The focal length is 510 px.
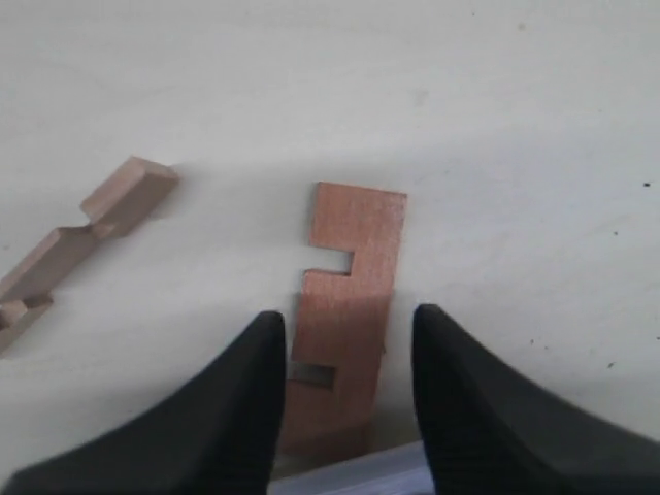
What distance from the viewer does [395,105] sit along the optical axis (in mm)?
149

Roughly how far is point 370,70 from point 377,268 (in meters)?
0.06

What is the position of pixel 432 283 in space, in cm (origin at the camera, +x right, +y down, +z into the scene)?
(3.0, 1.6, 14.8)

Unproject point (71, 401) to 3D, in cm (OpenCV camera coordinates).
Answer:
(-7.4, 5.0, 14.7)

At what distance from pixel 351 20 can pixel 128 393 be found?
12.6 cm

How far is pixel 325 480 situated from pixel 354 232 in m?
0.06

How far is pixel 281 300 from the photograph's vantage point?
14.8 cm

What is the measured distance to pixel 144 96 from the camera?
0.487 feet

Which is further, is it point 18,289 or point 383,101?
point 383,101

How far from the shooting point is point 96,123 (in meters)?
0.15

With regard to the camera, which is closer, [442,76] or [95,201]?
[95,201]

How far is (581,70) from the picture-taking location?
5.86 inches

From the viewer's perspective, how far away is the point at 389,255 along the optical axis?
139 mm

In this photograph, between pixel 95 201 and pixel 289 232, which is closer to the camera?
pixel 95 201

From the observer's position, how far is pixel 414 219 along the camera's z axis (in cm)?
14.8

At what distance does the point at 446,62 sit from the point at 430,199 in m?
0.04

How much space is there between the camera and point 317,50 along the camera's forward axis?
149 millimetres

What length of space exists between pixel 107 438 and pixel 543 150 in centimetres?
13.2

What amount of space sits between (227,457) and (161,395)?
0.297 feet

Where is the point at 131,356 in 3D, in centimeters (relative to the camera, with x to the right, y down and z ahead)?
(-5.7, 3.7, 14.8)

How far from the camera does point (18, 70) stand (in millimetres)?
149
